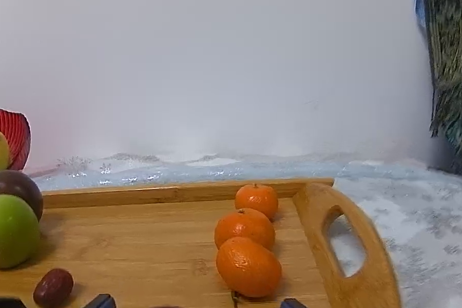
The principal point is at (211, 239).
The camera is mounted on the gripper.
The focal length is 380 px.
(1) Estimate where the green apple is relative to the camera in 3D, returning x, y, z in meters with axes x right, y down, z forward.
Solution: (-0.150, 0.018, 0.266)
